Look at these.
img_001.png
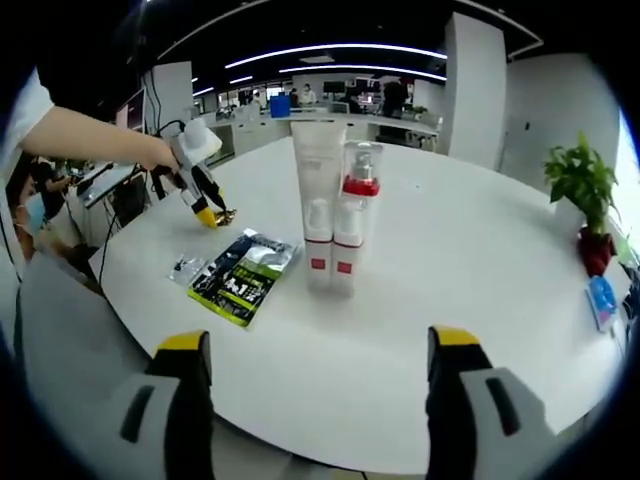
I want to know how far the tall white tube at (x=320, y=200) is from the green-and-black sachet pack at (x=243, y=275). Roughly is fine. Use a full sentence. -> The distance from the tall white tube at (x=320, y=200) to the green-and-black sachet pack at (x=243, y=275) is 0.15 m.
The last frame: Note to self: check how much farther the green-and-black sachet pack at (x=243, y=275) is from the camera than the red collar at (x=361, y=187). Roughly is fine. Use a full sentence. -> How much farther the green-and-black sachet pack at (x=243, y=275) is than the red collar at (x=361, y=187) from the camera: 0.07 m.
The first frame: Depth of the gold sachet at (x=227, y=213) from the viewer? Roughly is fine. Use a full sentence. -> Looking through the camera, the gold sachet at (x=227, y=213) is about 0.42 m away.
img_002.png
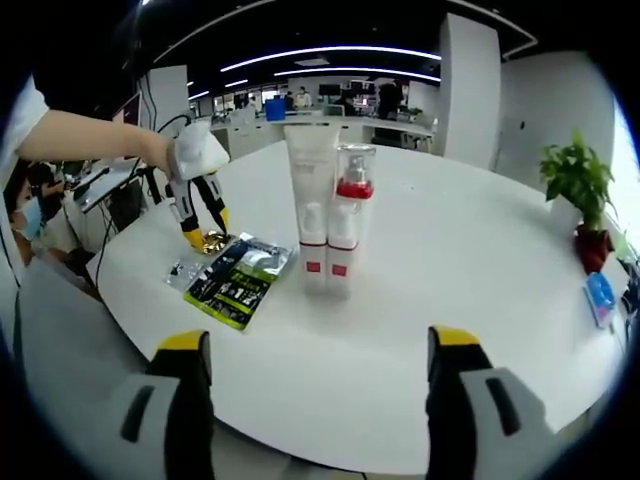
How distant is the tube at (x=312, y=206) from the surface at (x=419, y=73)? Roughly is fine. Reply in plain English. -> Straight-line distance, the surface at (x=419, y=73) to the tube at (x=312, y=206): 5.82 m.
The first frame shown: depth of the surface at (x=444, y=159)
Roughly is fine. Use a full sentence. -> The picture puts the surface at (x=444, y=159) at a depth of 0.82 m.
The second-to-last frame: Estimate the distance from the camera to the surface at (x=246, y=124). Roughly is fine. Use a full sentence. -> Along the camera's viewing axis, the surface at (x=246, y=124) is 2.52 m out.
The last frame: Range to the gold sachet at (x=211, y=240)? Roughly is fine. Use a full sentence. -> The estimated depth of the gold sachet at (x=211, y=240) from the camera is 0.34 m.
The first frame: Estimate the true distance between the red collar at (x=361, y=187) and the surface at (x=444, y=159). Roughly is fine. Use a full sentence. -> The vector from the red collar at (x=361, y=187) to the surface at (x=444, y=159) has a length of 0.89 m.
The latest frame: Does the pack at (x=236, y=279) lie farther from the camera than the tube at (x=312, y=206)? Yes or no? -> Yes
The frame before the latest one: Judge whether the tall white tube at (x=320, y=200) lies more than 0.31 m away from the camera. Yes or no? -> No
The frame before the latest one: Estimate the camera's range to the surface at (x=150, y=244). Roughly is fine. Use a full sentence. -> Along the camera's viewing axis, the surface at (x=150, y=244) is 0.34 m out.
